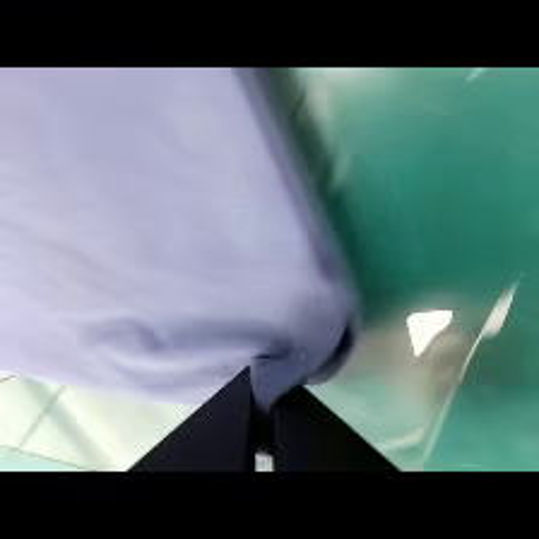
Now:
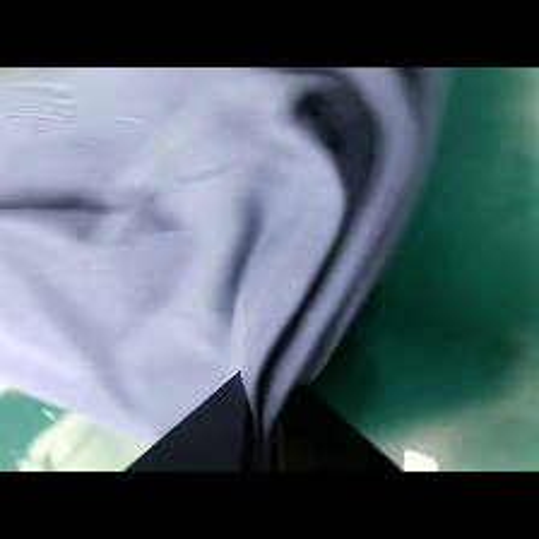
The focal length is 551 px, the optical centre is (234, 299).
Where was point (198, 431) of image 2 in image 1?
on the gripper
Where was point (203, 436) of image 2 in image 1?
on the gripper
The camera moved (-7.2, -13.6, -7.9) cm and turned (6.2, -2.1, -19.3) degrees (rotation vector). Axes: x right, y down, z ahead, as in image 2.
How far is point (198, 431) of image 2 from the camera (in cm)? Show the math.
In image 1: it moves with the camera, so can't triangulate
Depth by eye ≈ 12.0 cm
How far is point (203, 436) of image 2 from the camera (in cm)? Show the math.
In image 1: it moves with the camera, so can't triangulate
Depth by eye ≈ 11.7 cm
